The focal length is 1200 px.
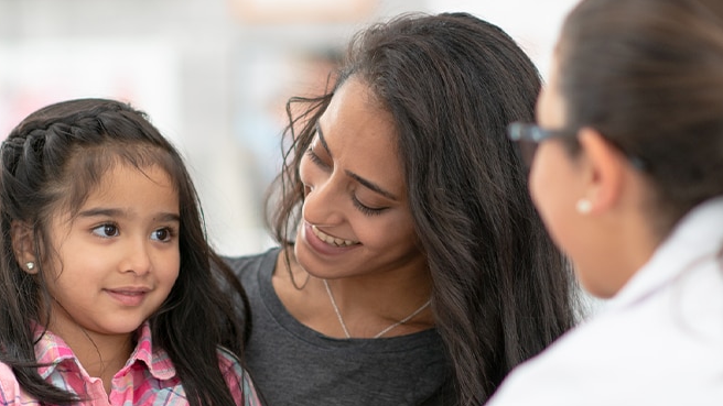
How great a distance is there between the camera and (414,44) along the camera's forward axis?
1566 mm

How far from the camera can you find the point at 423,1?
419 centimetres

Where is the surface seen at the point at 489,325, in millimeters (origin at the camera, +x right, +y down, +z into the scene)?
(162, 155, 1510)

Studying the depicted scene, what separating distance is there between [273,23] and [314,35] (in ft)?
0.49

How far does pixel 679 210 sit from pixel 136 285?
73cm

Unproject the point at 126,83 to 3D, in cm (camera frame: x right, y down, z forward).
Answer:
(-83, -42, 422)

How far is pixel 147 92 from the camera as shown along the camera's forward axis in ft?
13.9

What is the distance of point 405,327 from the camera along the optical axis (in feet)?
5.52

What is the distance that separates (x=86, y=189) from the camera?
1460mm

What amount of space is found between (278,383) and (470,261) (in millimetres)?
340

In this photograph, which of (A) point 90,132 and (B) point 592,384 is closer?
(B) point 592,384

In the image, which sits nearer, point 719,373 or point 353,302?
point 719,373

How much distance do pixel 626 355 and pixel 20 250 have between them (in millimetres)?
901

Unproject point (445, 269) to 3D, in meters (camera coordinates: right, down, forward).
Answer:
(0.11, 0.08, 1.50)

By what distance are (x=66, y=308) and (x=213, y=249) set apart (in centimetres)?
25

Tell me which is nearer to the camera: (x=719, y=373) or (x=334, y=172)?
(x=719, y=373)

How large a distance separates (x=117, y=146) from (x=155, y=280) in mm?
175

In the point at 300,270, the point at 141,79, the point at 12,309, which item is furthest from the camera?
the point at 141,79

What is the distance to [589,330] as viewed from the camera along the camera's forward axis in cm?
90

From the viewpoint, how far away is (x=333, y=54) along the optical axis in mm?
4193

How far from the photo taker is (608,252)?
100 centimetres

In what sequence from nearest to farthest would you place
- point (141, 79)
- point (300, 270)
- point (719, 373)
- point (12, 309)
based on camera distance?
point (719, 373)
point (12, 309)
point (300, 270)
point (141, 79)

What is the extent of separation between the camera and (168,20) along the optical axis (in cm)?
423
